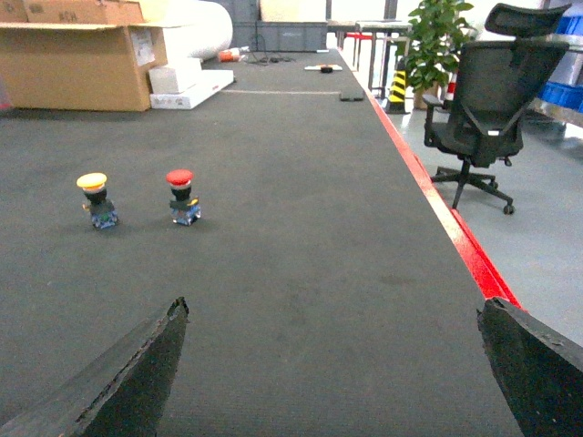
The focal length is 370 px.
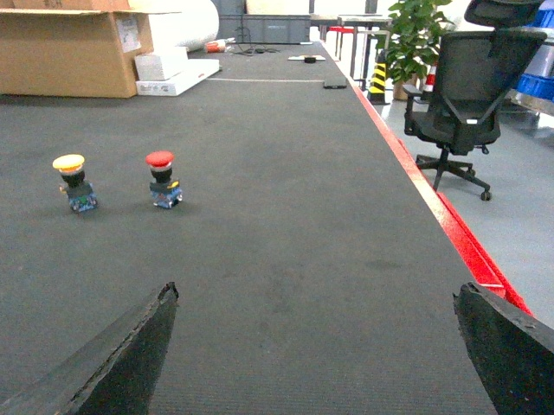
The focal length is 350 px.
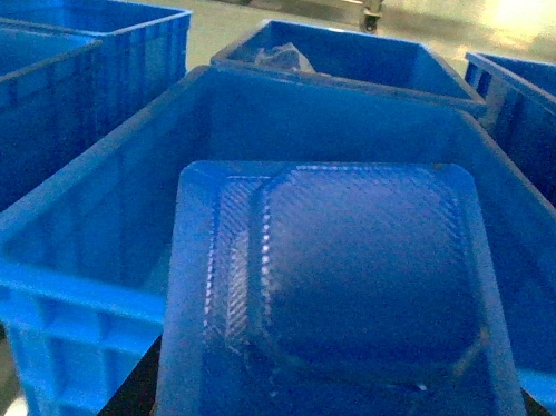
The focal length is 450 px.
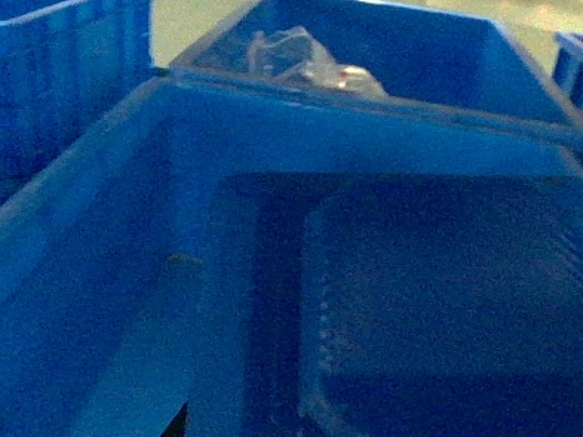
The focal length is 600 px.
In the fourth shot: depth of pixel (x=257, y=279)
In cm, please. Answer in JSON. {"result_cm": 6.4}
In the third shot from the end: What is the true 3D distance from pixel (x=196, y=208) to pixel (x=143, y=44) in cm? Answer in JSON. {"result_cm": 94.9}
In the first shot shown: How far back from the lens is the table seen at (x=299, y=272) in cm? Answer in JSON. {"result_cm": 46.8}
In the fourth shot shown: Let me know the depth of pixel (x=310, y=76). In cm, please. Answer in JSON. {"result_cm": 66.7}
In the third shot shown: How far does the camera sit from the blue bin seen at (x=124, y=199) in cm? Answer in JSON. {"result_cm": 32.6}
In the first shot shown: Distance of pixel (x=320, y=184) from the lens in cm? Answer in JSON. {"result_cm": 71.5}
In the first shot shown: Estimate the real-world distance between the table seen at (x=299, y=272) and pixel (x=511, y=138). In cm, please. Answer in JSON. {"result_cm": 207.9}
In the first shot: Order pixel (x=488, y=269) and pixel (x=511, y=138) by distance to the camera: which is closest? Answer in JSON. {"result": "pixel (x=488, y=269)"}
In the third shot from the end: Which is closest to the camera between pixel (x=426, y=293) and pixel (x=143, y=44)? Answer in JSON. {"result": "pixel (x=426, y=293)"}
